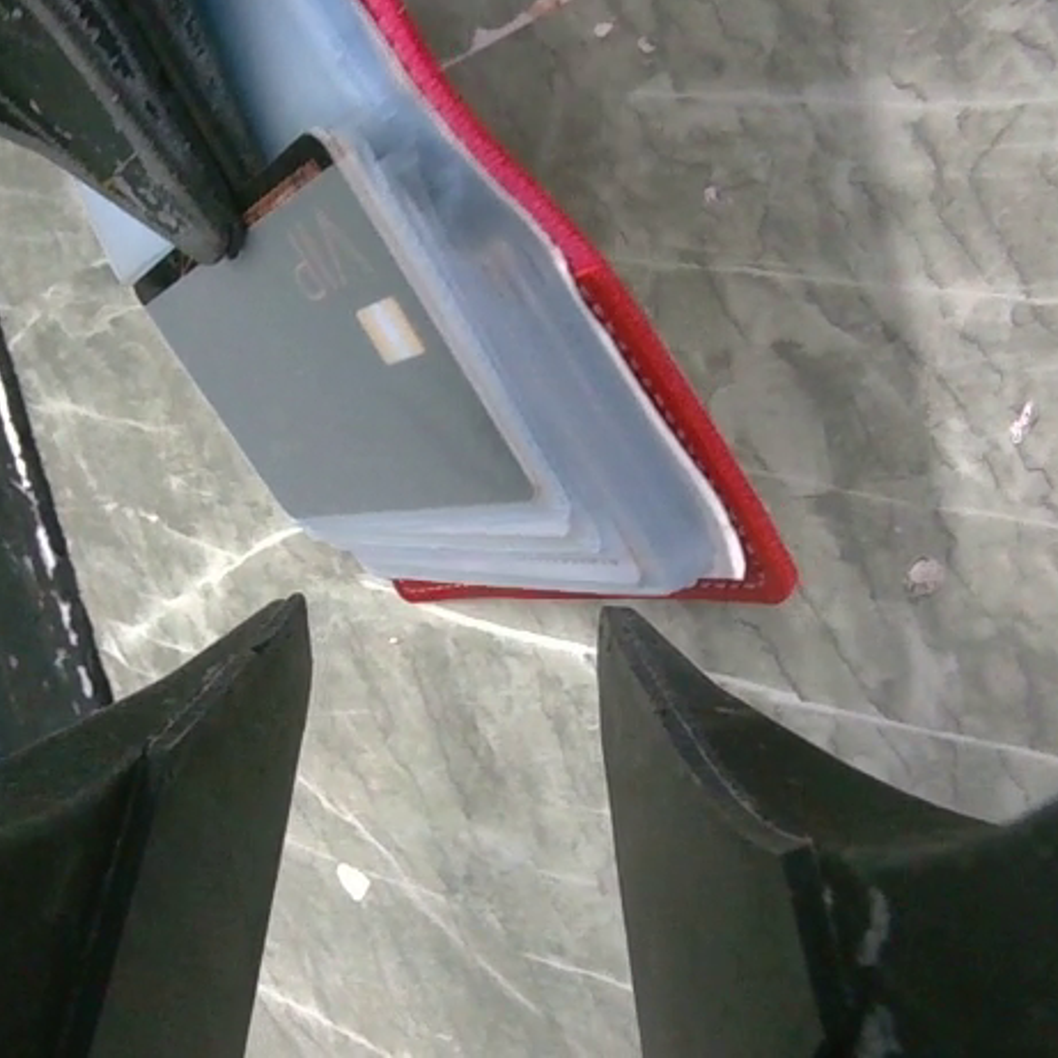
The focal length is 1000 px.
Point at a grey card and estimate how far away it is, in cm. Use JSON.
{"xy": [294, 324], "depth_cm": 14.5}
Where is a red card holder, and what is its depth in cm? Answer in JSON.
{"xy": [769, 581], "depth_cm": 16.8}
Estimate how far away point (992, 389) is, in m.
0.158
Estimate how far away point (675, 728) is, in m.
0.094
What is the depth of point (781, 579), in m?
0.168
